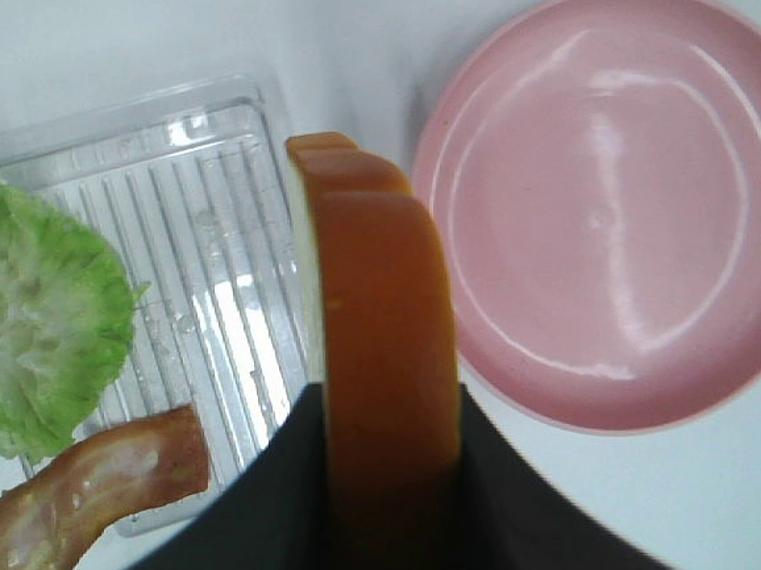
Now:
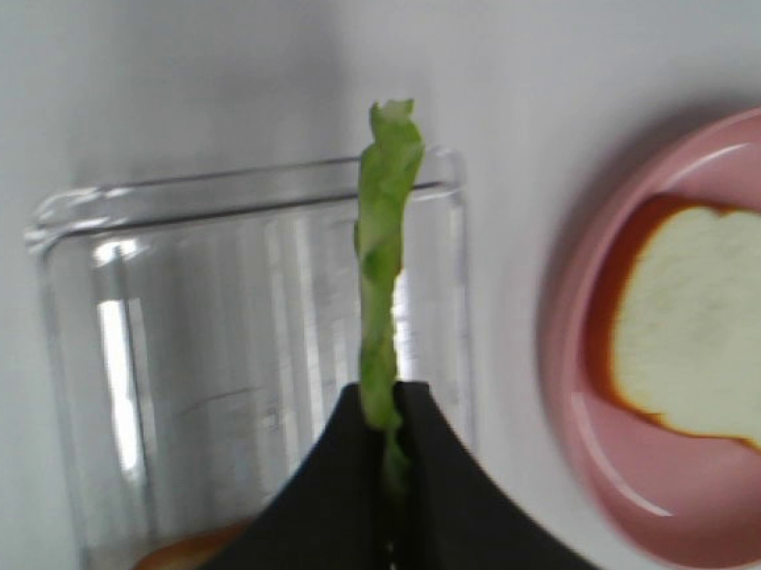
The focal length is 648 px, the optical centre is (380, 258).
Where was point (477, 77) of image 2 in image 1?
[307, 22]
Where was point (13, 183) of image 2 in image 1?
out of view
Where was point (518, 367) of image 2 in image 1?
hidden
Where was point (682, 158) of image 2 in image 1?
[504, 58]
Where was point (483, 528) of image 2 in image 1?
on the gripper
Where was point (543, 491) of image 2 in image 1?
hidden
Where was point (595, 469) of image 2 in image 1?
[482, 352]
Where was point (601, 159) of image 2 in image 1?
[438, 75]
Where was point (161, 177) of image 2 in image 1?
[60, 142]
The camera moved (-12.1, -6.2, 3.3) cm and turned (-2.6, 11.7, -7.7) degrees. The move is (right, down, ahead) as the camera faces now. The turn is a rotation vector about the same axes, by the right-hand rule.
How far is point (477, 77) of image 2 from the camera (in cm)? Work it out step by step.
In image 1: (307, 22)
Lens distortion: small
Corrected for the turn = (307, 22) rotated by (2.6, -11.7, 7.7) degrees = (203, -40)
Disparity in x = 203 - 477 = -274 px
Pixels from centre = 203 - 380 = -177 px
Depth = (focal length * move right - pixels from centre * move ahead) / disparity = (648 * (-12.1) - (-177) * 3.3) / (-274) = (-7840.8 - (-584.1)) / (-274) = -7256.7 / (-274) = 26.5 cm
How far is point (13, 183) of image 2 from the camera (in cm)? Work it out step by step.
In image 1: out of view, so can't triangulate
Depth by eye ~ 22.3 cm
